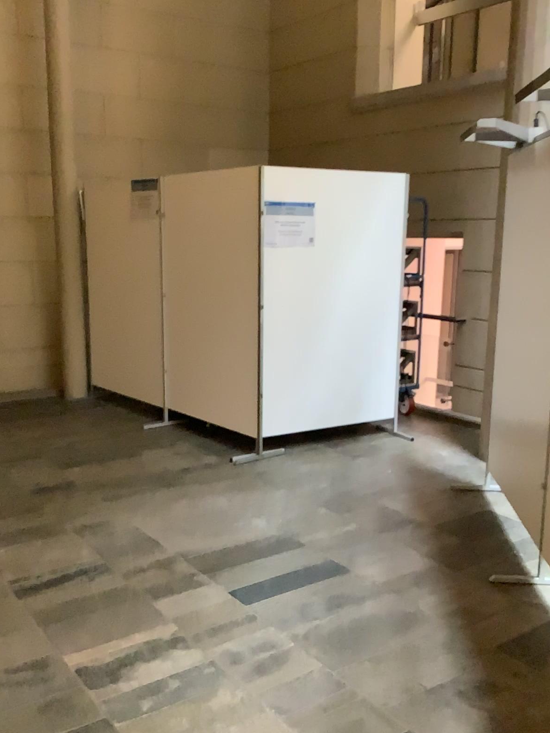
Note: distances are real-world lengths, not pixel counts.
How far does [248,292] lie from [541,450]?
228 cm

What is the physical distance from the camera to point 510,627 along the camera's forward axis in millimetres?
2925

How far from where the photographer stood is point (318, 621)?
2949 millimetres

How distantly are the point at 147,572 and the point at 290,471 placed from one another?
163 centimetres

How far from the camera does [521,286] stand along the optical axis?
3585 mm

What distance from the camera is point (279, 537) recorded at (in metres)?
3.75

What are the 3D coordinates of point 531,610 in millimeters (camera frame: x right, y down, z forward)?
(1049, 1001, 3066)

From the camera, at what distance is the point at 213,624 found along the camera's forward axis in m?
2.90

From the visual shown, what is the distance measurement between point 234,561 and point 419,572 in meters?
0.85

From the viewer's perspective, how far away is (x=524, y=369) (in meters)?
3.57

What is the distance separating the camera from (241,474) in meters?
4.68

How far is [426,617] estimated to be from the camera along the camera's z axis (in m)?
2.99

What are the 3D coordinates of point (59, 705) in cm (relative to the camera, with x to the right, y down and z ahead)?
(-70, 110, 239)

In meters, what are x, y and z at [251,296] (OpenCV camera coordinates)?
(-0.15, -0.46, 4.93)

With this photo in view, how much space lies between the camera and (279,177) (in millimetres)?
4989
